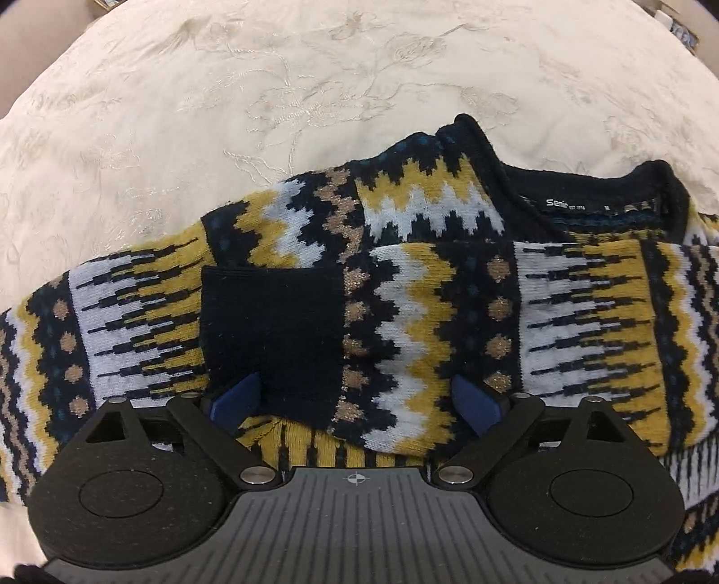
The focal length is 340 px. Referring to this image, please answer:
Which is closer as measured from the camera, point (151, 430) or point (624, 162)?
point (151, 430)

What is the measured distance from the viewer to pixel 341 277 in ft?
0.44

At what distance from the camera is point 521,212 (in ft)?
0.46

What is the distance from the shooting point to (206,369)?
0.13 m

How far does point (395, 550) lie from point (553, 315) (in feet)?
0.41

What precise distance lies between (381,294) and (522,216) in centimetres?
7.9

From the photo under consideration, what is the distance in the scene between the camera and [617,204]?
0.475 ft

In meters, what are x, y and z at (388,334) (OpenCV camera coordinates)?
(0.013, 0.013, 0.131)

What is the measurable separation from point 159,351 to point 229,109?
0.15m

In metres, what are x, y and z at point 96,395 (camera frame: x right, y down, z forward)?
(-0.123, 0.045, 0.120)

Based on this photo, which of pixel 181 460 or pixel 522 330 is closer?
pixel 181 460

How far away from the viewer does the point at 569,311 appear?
0.426ft

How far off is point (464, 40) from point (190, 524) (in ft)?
1.01

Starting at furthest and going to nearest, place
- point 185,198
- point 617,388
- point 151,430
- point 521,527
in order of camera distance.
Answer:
1. point 185,198
2. point 617,388
3. point 151,430
4. point 521,527

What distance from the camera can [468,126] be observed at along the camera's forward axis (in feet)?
0.48

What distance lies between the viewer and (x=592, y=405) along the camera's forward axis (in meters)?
0.08

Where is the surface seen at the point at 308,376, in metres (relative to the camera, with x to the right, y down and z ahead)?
(-0.019, 0.030, 0.132)

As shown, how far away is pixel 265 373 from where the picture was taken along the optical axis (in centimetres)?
13.2

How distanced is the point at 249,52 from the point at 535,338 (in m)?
0.27

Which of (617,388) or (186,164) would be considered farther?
(186,164)

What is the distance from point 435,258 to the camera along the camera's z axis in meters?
0.13

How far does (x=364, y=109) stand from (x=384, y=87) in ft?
0.08

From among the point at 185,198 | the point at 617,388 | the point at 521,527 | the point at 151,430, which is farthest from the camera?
the point at 185,198
